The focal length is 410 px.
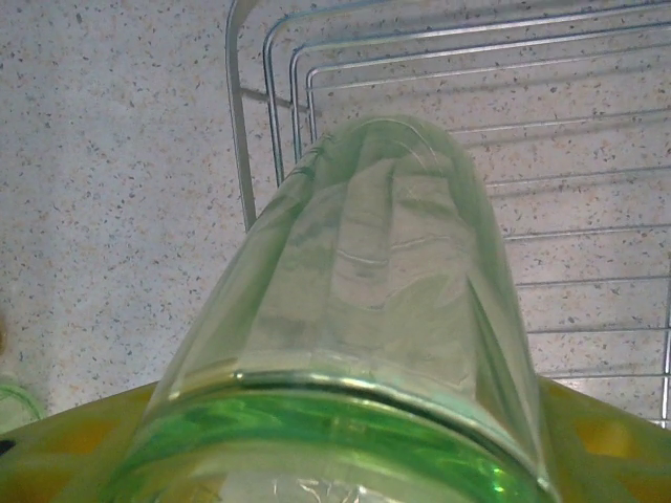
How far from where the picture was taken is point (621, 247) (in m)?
0.250

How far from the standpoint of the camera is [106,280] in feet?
0.929

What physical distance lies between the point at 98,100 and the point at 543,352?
1.089 ft

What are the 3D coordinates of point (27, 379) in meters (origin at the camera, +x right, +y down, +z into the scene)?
(-0.234, 0.098, 0.306)

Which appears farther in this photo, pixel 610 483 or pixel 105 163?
pixel 105 163

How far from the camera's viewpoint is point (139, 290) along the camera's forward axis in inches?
11.14

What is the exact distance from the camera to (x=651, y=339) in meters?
0.261

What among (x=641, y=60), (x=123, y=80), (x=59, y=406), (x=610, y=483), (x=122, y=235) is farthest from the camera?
(x=59, y=406)

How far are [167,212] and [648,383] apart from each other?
0.338 meters

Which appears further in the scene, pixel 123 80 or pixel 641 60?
pixel 123 80

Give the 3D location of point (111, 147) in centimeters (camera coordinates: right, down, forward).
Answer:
(-14.5, -6.7, 26.2)

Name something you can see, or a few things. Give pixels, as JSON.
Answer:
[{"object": "yellow-green cup", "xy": [366, 272]}]

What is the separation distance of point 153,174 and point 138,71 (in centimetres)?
6.3

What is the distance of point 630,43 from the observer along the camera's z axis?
0.225 m

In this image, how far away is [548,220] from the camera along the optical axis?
25.0 cm

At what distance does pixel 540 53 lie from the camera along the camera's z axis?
0.230 metres

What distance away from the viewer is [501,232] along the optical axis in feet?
0.834

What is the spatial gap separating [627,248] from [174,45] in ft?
0.999
